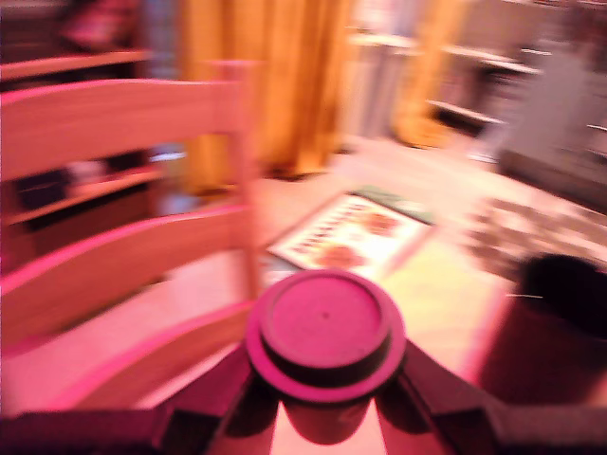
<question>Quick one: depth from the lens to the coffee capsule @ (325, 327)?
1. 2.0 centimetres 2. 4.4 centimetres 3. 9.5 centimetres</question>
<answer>3.</answer>
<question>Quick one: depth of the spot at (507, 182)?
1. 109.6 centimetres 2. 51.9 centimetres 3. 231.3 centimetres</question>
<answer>3.</answer>
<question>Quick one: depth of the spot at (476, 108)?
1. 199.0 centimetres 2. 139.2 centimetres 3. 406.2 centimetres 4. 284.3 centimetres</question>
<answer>4.</answer>
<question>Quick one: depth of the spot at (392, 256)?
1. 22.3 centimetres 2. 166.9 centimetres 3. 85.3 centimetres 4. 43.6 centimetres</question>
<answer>2.</answer>
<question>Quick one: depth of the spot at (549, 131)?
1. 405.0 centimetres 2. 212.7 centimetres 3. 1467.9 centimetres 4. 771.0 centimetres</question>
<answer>2.</answer>
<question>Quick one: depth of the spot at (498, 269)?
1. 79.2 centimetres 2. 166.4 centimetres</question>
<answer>2.</answer>
